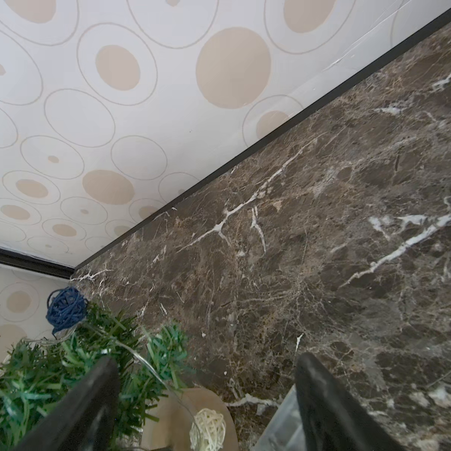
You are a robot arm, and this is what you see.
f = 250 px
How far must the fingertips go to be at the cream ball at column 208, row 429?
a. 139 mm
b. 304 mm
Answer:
a
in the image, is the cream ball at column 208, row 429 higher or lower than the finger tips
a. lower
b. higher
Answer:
a
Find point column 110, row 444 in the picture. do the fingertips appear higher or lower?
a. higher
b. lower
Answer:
a
